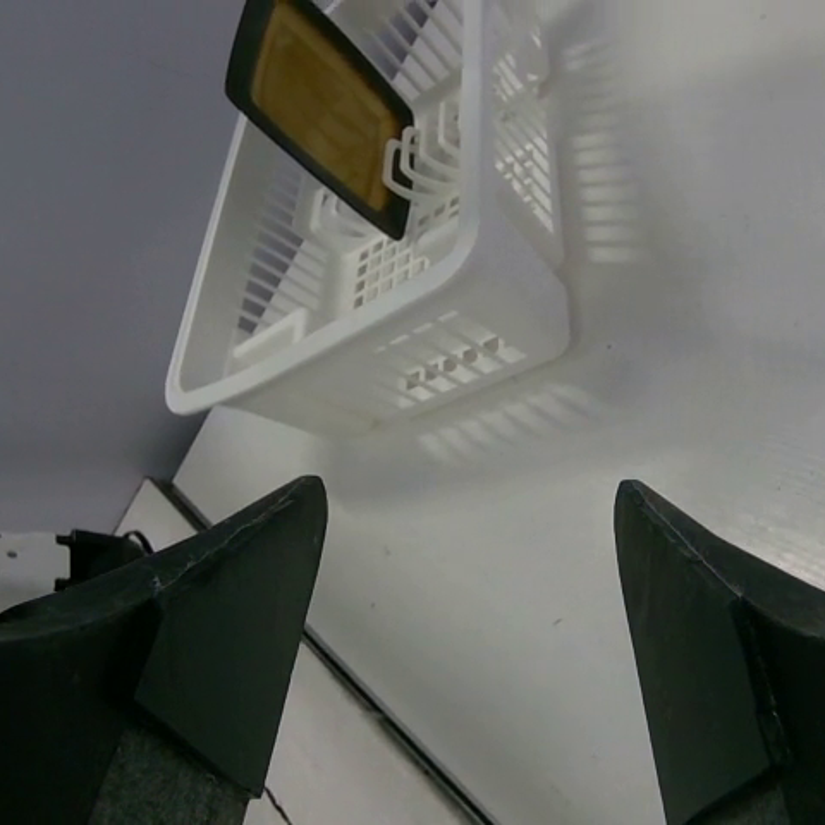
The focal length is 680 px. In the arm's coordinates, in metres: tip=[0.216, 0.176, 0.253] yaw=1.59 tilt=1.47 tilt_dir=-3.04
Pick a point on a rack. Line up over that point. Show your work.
Rack: at (495, 327)
Going straight down, the gripper lands at: (803, 669)
Offset right in the picture ≈ -0.109 m
Offset up in the picture ≈ 0.200 m
Picture right, in the arm's axes = (cos(yaw), sin(yaw)) = (cos(1.59), sin(1.59)) = (-0.019, 1.000)
Picture up, in the arm's axes = (-sin(yaw), cos(yaw)) = (-1.000, -0.019)
Move = offset right × picture right + offset up × picture up = -0.109 × (-0.019, 1.000) + 0.200 × (-1.000, -0.019) = (-0.198, -0.113) m
Target = tip + move = (0.216, 0.176) + (-0.198, -0.113) = (0.018, 0.063) m
Length of the move = √((-0.198)² + (-0.113)²) = 0.228 m
Lined up before moving (within 0.02 m)? 0.228 ≥ 0.02, so no
